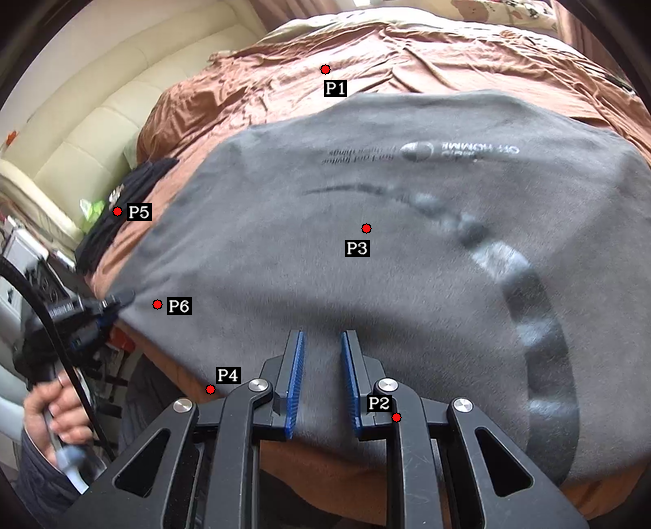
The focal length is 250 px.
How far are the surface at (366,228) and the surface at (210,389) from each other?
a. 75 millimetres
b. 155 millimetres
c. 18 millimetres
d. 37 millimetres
b
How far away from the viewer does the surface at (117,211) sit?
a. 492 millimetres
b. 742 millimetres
a
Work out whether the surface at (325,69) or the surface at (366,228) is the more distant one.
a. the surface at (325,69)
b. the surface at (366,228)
a
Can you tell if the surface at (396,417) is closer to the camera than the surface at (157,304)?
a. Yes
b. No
a
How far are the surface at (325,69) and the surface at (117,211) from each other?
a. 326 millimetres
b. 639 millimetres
b
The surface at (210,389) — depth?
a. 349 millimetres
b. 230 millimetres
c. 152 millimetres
c
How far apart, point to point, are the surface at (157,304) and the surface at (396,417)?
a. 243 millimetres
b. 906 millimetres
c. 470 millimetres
a
